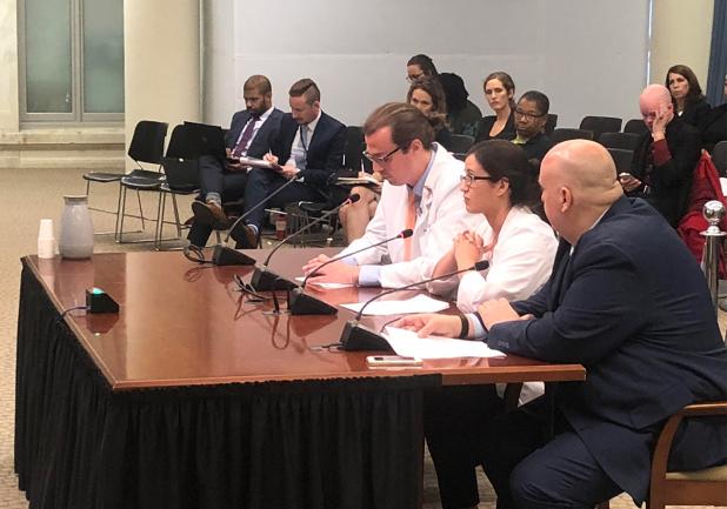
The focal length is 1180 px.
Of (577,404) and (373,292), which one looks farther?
(373,292)

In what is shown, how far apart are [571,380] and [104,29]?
12.5 meters

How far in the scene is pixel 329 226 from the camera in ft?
27.8

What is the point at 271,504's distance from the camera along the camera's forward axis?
259 cm

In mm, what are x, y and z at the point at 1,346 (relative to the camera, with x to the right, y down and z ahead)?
(-1699, 431, 5543)

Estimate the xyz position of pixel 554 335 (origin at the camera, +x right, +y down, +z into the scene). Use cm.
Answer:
(43, 18, 268)

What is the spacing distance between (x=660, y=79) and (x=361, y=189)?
4.58 metres

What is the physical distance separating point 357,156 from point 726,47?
3878 mm

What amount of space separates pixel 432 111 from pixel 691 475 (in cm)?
435

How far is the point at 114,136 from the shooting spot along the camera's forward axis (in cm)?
1442

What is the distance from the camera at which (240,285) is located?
12.0ft

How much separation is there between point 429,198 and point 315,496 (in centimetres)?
158

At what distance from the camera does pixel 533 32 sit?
11.8 meters

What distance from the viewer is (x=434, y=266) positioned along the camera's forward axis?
12.0 ft

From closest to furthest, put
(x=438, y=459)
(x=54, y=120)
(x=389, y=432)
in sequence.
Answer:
(x=389, y=432) < (x=438, y=459) < (x=54, y=120)

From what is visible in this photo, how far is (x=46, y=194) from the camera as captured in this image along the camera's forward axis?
11648mm

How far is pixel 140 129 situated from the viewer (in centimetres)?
907

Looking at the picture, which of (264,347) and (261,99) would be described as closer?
(264,347)

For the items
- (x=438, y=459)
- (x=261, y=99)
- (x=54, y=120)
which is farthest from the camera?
(x=54, y=120)

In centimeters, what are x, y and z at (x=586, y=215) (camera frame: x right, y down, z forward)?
(53, -9, 279)

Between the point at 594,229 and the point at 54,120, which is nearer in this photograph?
the point at 594,229

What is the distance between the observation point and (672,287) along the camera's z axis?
2676mm

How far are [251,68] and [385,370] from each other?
9.14m
